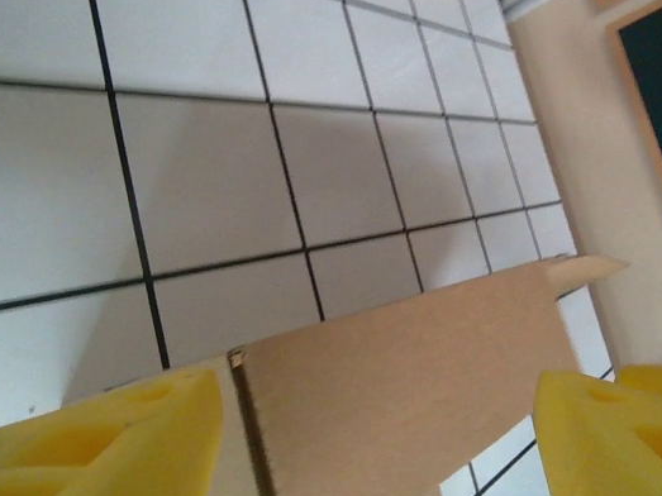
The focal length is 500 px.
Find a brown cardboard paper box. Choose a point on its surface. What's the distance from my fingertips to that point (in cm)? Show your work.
Where the fingertips would meet: at (376, 392), depth ≈ 9.4 cm
Brown cardboard paper box: at (355, 410), depth ≈ 12.6 cm
Forward = object depth − fingertip depth = 12.6 − 9.4 = 3.2 cm
Right of the fingertips ≈ -0.5 cm
Down from the fingertips ≈ 1.6 cm
Distance = √(forward² + right² + down²) = √(3.2² + (-0.5)² + 1.6²) = 3.6 cm
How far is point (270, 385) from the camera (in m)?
0.113
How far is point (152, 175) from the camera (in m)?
0.262
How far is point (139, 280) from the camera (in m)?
0.243
